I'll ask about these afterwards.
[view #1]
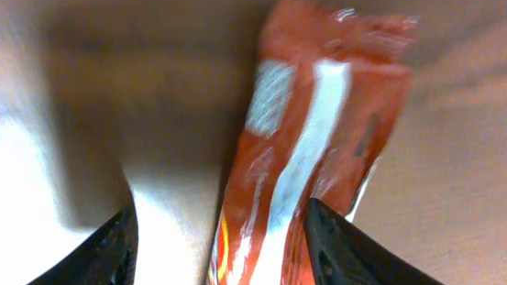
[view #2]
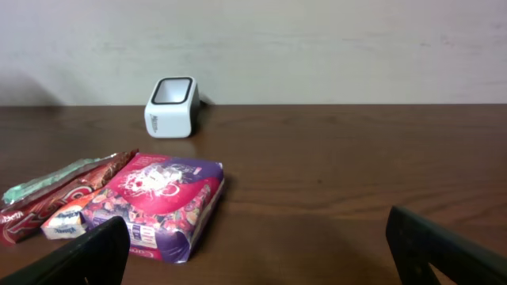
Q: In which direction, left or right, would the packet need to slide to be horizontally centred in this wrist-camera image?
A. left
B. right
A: B
